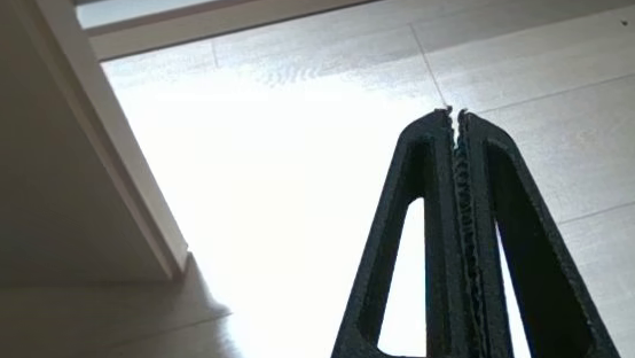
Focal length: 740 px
pixel [633, 201] depth (from camera) (cm): 90.3
farther item, pixel [106, 140] vs pixel [232, 265]: pixel [232, 265]
true distance pixel [28, 234] to pixel [633, 201] (cm): 71.5
pixel [28, 234] camera range (cm): 80.9
pixel [542, 140] vs pixel [73, 132] farther: pixel [542, 140]
